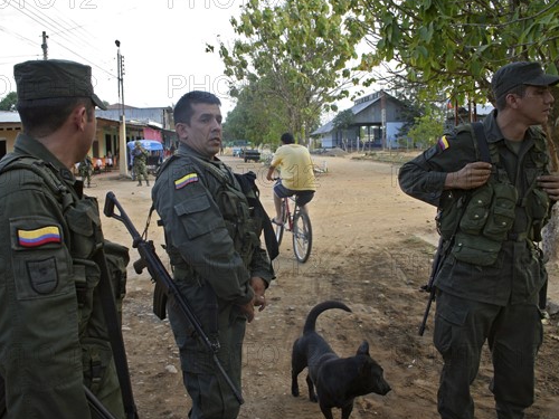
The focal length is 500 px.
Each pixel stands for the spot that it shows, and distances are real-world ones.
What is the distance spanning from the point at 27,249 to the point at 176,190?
99 centimetres

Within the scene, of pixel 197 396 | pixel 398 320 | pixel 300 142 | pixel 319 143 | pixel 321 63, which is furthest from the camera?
pixel 319 143

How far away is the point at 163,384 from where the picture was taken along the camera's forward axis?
358 centimetres

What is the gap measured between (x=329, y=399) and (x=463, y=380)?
761mm

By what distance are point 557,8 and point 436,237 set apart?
18.0 feet

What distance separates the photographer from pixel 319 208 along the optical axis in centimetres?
1279

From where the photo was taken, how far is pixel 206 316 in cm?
233

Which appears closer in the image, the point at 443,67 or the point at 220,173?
the point at 220,173

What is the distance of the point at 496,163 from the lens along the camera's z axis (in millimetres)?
2639

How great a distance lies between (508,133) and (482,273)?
0.77 m

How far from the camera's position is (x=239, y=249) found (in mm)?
2498

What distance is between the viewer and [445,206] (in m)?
2.79

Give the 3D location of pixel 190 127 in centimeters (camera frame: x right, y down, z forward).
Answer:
(-46, -42, 253)

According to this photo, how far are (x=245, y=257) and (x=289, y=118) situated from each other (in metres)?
24.9

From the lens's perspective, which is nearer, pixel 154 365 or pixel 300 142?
pixel 154 365

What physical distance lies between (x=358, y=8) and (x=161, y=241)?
486cm

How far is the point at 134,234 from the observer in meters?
2.50

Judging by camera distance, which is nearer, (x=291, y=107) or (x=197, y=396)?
(x=197, y=396)

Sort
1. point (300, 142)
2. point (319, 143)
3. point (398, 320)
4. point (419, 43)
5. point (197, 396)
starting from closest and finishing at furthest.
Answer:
point (197, 396)
point (419, 43)
point (398, 320)
point (300, 142)
point (319, 143)

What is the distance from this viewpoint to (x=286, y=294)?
558 cm

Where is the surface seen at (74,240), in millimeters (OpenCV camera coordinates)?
(-623, 95, 1502)

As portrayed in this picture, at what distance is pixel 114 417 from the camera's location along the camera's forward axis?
1706 millimetres

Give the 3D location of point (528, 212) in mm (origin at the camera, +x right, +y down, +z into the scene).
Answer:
(1328, 18, 2651)
